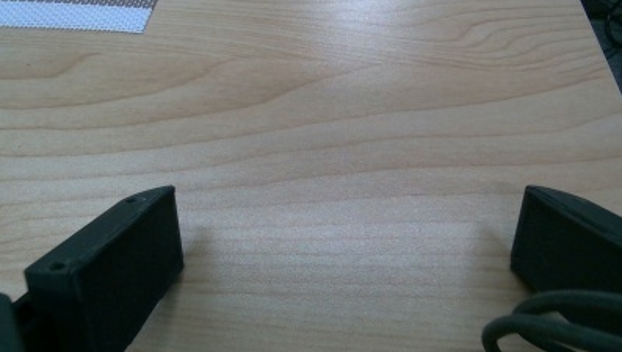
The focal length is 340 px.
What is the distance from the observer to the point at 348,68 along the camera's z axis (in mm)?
133

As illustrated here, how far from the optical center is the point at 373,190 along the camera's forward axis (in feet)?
0.357

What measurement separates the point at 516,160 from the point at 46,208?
15.3 centimetres

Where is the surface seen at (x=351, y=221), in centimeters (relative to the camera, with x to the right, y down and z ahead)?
(1.3, 1.4, 10.4)

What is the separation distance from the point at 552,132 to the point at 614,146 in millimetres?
20

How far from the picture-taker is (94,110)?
12.6cm

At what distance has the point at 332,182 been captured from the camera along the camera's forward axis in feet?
0.364

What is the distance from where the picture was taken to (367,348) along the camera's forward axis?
89 mm

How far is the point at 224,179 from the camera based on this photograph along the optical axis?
0.112 m

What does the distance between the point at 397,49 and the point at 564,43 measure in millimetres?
70

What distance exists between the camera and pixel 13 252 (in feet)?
0.337

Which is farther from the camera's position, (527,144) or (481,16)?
(481,16)

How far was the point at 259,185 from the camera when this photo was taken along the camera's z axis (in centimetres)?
11.1

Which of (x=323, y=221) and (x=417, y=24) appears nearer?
(x=323, y=221)

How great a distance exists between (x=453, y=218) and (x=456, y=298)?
0.024m

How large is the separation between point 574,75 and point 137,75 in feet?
0.555

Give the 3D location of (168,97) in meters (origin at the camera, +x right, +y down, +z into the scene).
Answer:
(-0.053, -0.029, 0.128)

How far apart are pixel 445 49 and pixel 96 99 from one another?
137 mm

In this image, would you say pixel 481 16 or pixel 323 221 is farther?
pixel 481 16

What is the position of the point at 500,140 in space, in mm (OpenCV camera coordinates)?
(65, -12, 116)

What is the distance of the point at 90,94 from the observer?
0.423ft
